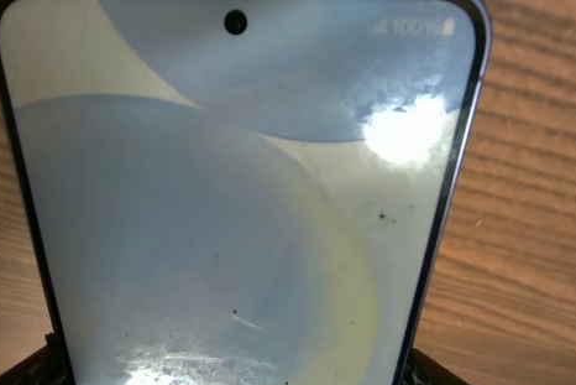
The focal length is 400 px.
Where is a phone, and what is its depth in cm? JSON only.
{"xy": [240, 129], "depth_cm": 6.4}
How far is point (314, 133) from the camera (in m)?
0.065
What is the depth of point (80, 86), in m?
0.062
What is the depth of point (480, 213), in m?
0.163
